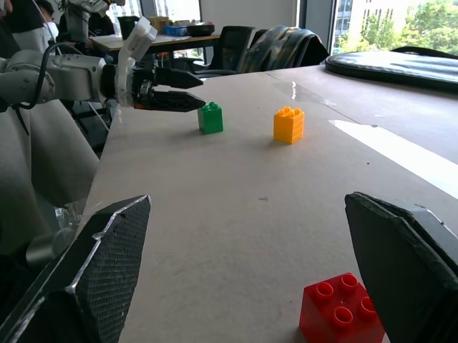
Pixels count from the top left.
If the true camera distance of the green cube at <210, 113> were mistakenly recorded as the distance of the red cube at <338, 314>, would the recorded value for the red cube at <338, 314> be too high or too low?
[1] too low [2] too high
2
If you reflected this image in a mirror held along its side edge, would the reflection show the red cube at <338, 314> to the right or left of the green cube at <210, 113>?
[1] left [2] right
1
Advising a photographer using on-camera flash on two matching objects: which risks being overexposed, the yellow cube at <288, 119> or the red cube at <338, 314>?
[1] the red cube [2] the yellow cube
1
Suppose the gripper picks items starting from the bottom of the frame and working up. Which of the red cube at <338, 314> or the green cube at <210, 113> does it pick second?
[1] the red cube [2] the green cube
2
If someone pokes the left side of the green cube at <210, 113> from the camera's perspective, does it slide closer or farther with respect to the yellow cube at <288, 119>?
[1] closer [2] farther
1
